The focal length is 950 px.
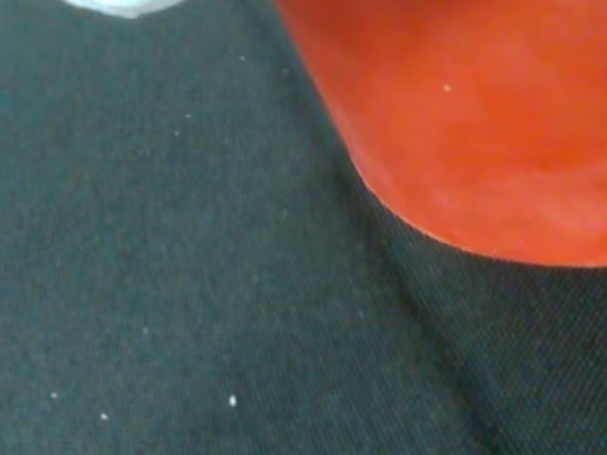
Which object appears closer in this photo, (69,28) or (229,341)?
(229,341)

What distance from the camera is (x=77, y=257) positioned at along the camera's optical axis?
158 millimetres

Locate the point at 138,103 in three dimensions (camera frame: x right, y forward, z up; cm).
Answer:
(-3.1, 18.1, 2.3)

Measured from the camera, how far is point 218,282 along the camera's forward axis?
0.471 feet

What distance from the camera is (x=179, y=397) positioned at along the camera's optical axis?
13.1 cm

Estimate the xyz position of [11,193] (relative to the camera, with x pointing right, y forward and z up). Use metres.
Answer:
(-0.054, 0.176, 0.006)

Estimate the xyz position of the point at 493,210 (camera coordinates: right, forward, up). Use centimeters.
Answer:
(2.4, 12.0, 0.2)

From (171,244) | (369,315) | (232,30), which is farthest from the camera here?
(232,30)

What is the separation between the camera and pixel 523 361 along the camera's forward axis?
0.117 metres

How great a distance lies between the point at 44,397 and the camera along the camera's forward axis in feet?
0.459

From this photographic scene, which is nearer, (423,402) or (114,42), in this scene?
(423,402)

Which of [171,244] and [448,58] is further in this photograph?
[171,244]

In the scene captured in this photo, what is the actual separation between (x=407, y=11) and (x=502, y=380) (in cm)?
4.6

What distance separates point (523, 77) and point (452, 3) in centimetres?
1.1

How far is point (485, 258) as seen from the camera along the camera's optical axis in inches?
5.08

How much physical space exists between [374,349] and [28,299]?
0.203ft

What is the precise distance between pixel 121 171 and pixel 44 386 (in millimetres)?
44

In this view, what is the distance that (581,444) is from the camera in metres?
0.107

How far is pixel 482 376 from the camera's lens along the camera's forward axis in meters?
0.117

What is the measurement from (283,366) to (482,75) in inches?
1.92

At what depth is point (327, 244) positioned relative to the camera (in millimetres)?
141

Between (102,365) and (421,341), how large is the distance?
0.158 feet

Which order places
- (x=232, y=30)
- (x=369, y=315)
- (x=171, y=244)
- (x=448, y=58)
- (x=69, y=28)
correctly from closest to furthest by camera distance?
(x=448, y=58) < (x=369, y=315) < (x=171, y=244) < (x=232, y=30) < (x=69, y=28)
